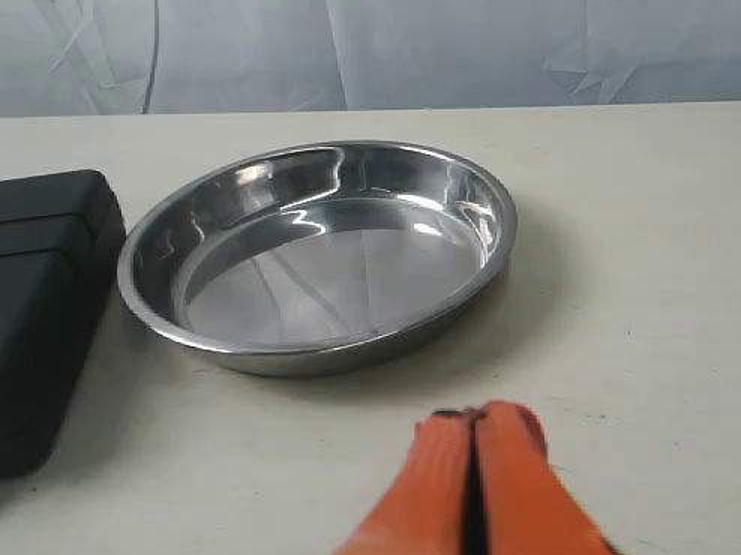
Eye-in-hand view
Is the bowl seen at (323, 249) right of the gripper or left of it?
Left
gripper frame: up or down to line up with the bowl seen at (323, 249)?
Down
